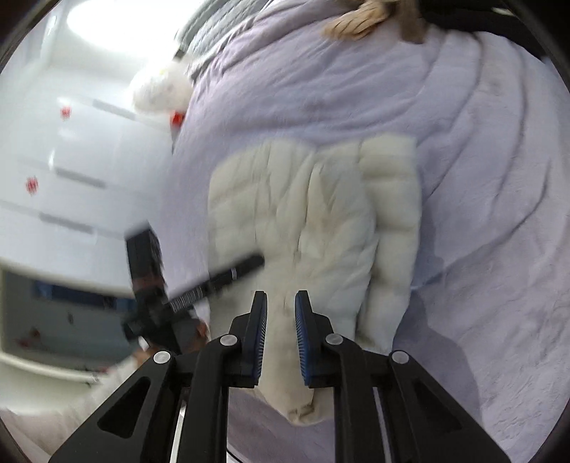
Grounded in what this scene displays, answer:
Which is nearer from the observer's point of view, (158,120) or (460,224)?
(460,224)

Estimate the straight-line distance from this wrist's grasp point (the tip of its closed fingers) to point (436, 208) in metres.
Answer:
0.168

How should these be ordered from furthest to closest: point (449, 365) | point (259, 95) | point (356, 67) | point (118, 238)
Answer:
point (118, 238) → point (259, 95) → point (356, 67) → point (449, 365)

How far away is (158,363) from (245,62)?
76.5 centimetres

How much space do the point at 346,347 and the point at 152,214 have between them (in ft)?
5.871

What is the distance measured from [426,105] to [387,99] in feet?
0.170

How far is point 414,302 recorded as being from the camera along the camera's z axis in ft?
0.559

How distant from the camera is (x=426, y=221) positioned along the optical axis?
0.174 metres

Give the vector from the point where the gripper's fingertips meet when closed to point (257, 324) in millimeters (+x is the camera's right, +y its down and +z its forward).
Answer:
(-11, -1, -39)

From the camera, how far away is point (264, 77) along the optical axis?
0.348 metres

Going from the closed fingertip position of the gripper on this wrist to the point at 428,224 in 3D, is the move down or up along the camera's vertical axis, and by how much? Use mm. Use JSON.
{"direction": "up", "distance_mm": 53}

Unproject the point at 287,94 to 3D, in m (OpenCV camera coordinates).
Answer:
(0.011, -0.244, 0.302)

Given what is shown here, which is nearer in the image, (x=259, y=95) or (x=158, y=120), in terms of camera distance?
(x=259, y=95)

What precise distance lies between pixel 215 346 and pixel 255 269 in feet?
0.372

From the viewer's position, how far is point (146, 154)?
4.831 feet

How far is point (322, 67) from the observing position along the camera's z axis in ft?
0.851

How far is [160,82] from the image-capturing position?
3.921 ft

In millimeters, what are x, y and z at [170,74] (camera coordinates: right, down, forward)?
(-892, -1359, 1217)

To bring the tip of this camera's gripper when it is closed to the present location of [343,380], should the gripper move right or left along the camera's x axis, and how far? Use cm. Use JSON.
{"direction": "right", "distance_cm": 1.8}

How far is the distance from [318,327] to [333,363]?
0.020 metres

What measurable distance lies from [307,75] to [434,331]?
0.382 metres

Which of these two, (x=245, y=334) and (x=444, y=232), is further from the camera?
(x=444, y=232)

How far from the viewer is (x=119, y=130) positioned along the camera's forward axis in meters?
1.260

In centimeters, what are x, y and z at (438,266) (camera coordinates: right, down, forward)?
(14.3, 2.2, 16.2)

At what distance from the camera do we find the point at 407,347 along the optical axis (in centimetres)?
16.3

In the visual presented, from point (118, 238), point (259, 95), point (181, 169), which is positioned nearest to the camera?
point (259, 95)

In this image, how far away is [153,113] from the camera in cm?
137.5
